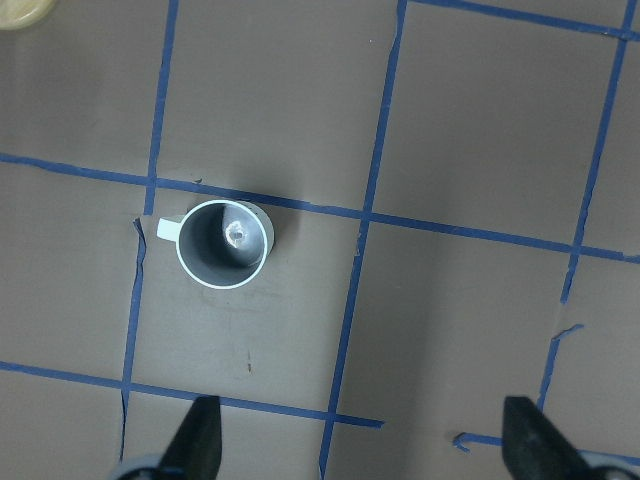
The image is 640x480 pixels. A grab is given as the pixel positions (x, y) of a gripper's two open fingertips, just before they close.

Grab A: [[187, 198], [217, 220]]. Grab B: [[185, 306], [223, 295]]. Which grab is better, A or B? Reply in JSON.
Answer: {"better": "A", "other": "finger_hits_object"}

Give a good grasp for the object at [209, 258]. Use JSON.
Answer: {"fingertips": [[186, 207], [223, 292]]}

